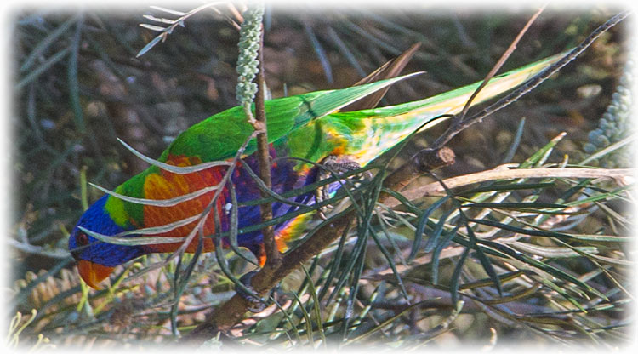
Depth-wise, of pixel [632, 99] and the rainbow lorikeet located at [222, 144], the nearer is pixel [632, 99].
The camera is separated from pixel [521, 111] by sixty-eight centimetres.
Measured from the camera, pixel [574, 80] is sixty-six centimetres away.
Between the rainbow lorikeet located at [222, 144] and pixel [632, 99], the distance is twenty-three centimetres.
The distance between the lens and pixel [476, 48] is sixty-eight centimetres.
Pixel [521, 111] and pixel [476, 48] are six centimetres apart.
